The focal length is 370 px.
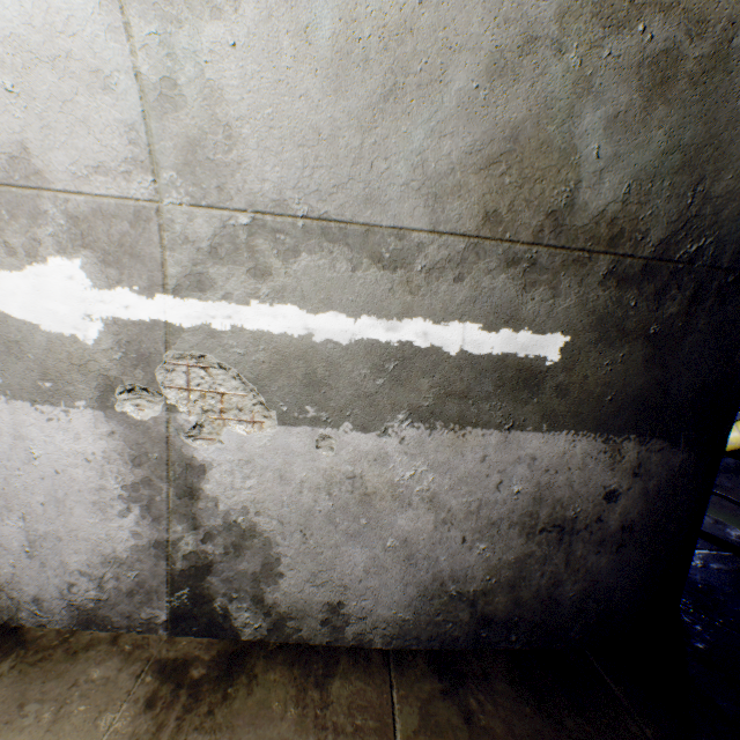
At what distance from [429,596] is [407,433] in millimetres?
974

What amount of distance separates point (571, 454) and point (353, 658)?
5.33 feet

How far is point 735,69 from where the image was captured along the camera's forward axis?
135 cm

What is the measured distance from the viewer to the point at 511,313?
177 centimetres

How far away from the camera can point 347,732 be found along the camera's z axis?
167 centimetres

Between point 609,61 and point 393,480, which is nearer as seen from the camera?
point 609,61

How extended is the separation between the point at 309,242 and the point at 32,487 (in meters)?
1.87

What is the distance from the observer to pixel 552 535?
207cm

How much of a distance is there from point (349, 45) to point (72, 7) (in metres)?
0.94

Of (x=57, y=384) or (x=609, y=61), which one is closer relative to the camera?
(x=609, y=61)

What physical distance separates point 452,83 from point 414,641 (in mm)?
2704

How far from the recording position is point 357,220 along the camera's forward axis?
1599mm

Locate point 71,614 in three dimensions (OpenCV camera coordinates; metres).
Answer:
(-1.63, 1.33, 2.02)

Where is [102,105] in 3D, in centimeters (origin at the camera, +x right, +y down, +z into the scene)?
(-102, -101, 141)

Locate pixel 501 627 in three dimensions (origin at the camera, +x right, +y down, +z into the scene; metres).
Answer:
(0.76, 1.50, 2.15)

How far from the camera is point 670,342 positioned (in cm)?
188

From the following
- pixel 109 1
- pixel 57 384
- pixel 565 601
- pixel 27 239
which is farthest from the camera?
pixel 565 601

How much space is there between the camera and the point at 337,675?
75.6 inches

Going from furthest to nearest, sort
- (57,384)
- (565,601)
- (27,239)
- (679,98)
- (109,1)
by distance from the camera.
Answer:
(565,601), (57,384), (27,239), (679,98), (109,1)

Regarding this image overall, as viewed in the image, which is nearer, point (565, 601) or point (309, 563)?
point (309, 563)

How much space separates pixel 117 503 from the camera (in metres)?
1.91

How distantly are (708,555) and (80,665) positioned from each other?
187 inches

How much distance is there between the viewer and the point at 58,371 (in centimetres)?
177
